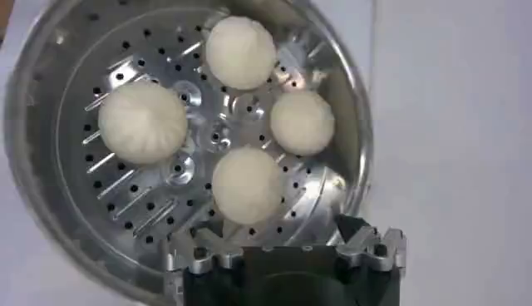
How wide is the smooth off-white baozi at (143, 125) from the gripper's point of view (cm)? Best guess: 6.9 centimetres.
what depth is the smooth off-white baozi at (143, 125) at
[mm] Its depth is about 217 millimetres.
